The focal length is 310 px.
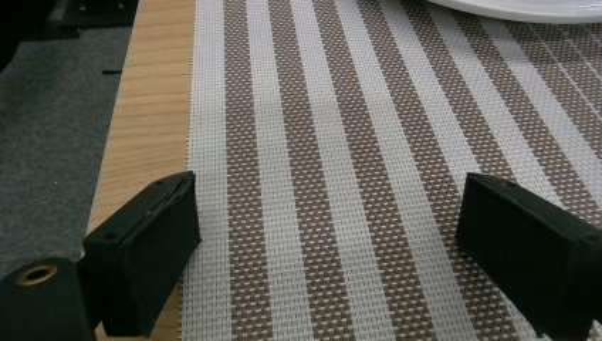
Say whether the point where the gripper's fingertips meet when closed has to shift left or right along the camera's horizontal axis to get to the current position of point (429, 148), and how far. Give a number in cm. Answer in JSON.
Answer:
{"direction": "right", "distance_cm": 3.9}

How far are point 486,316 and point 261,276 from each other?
67 mm

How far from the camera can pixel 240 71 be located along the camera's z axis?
5.26 inches

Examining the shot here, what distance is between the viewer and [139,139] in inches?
4.62

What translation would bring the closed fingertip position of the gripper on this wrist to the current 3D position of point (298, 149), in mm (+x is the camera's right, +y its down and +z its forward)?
(-10, -15, 2)

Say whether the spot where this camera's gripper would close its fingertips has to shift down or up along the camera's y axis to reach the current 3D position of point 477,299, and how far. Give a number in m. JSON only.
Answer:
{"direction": "down", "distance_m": 0.031}

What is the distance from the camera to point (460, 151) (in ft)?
0.378

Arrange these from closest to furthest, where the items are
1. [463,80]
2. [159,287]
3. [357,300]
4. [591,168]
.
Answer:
1. [159,287]
2. [357,300]
3. [591,168]
4. [463,80]

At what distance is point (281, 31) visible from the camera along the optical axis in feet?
0.478

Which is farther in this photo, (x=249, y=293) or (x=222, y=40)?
(x=222, y=40)

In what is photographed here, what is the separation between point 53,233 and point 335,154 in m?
0.899

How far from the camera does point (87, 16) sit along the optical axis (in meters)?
1.116

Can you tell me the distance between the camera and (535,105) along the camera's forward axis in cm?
12.5

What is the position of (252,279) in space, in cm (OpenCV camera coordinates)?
(-1.5, 3.3, 9.4)

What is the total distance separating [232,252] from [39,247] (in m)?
0.888

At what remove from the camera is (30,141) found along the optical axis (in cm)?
87.6

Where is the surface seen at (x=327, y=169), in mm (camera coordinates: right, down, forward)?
(9, 0, 111)

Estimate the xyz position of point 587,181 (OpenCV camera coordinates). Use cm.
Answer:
(10.2, 0.4, 10.9)

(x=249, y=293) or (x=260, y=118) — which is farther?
(x=260, y=118)

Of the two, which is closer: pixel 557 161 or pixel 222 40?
pixel 557 161

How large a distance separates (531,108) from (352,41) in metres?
0.080

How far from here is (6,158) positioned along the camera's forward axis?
33.41 inches

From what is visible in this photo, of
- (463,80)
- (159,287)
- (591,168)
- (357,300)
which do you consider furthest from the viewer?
(463,80)

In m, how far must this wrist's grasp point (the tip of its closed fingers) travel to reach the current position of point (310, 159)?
0.013

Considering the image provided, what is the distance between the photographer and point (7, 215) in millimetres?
770

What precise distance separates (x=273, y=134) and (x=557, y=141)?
109 mm
